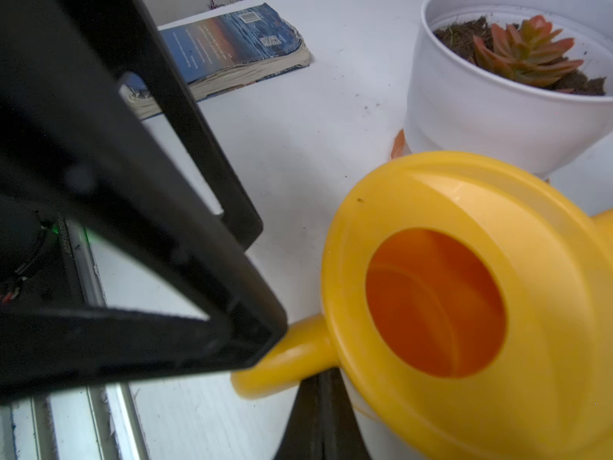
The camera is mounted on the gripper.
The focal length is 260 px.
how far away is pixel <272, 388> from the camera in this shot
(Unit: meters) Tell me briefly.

Pixel <272, 388> sits 0.080 m from the camera.

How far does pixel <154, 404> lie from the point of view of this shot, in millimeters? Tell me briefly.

Pixel <154, 404> is at a depth of 167 mm.

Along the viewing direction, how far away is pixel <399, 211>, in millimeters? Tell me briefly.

The distance between the lens and pixel <399, 211> is 87 mm.

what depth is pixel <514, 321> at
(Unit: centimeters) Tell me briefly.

The z-distance from the camera to pixel <514, 321> is 7.8 cm.

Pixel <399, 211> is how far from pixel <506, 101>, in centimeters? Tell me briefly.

The distance separating pixel <506, 101> and pixel <399, 211> is roughly 8.5 cm.

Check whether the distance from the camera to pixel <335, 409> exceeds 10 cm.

No

